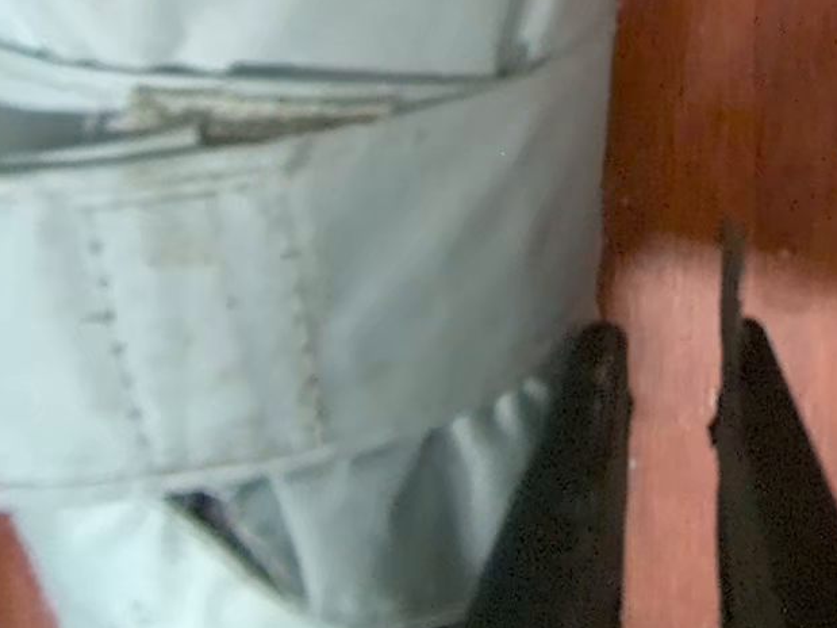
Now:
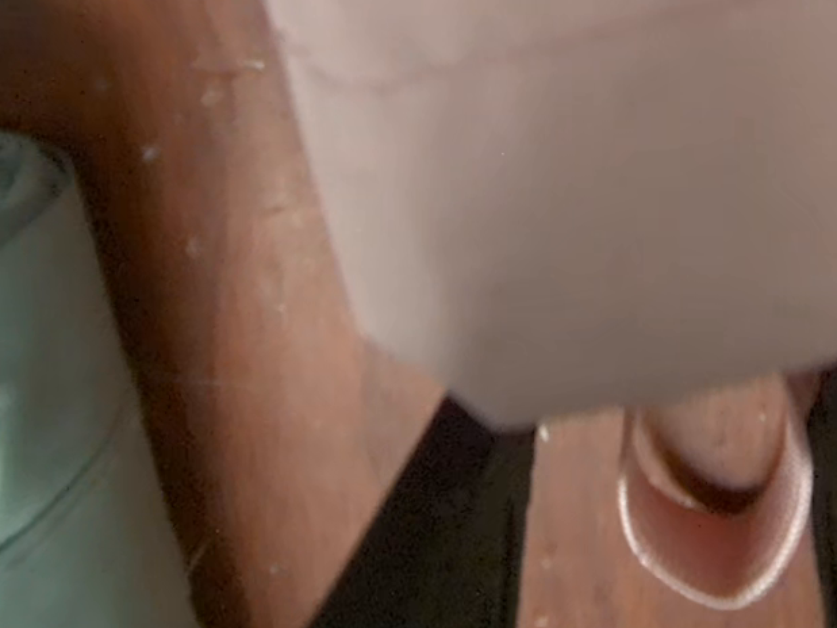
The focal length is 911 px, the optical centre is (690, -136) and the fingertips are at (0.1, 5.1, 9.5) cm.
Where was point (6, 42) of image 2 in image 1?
out of view
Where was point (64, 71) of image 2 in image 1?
out of view
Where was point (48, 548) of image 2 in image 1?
[572, 87]
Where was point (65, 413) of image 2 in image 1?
out of view
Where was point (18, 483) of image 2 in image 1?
out of view
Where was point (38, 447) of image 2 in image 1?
out of view
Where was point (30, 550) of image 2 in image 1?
[562, 78]
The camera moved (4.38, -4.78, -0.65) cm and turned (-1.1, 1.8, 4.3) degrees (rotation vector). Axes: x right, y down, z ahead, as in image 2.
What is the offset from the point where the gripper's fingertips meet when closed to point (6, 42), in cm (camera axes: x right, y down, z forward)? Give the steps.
Same point in image 1: out of view, so can't triangulate
Depth ~ 9.9 cm
Right of the camera = (x - centre x) * depth / focal length = (6 - 690) * 9.9 / 911 = -7.4 cm
Down from the camera = (y - centre y) * depth / focal length = (42 - (-136)) * 9.9 / 911 = 1.9 cm
From the fingertips = (right, down, depth) - fingertips = (-7.4, 1.9, 9.9) - (0.1, 5.1, 9.5) = (-7.5, -3.2, 0.4) cm
Would closing now pinch that exact spot? no
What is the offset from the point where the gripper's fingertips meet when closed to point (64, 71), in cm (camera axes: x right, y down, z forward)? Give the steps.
Same point in image 1: out of view, so can't triangulate
Depth ~ 10.0 cm
Right of the camera ~ -6.9 cm
Down from the camera ~ 2.1 cm
From the fingertips = (right, down, depth) - fingertips = (-6.9, 2.1, 10.0) - (0.1, 5.1, 9.5) = (-7.0, -3.0, 0.5) cm
Would closing now pinch that exact spot? no
